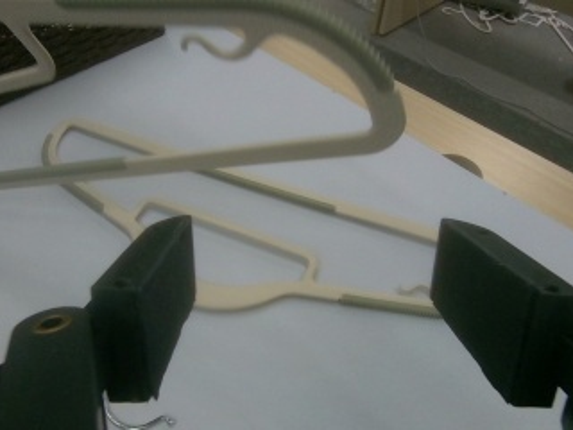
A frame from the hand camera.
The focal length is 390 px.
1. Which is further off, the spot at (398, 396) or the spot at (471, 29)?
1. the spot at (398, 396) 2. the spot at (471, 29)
2
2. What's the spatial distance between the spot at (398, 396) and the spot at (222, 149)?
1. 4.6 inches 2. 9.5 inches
2
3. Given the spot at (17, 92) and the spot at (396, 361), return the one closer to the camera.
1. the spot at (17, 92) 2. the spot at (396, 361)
2
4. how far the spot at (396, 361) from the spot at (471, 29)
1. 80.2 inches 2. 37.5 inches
1
